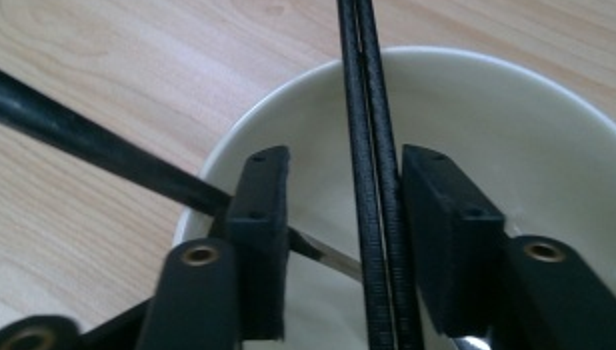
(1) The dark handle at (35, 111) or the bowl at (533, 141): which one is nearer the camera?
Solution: The dark handle.
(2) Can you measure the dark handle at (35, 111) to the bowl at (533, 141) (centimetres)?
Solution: About 12.5 centimetres.
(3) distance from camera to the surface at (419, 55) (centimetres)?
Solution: About 11.8 centimetres.
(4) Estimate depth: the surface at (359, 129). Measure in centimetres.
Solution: About 9.3 centimetres.
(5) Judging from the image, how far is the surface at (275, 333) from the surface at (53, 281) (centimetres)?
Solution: About 13.0 centimetres.
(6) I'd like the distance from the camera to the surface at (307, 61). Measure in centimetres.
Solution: About 20.2 centimetres.
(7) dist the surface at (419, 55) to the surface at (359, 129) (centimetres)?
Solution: About 4.0 centimetres.
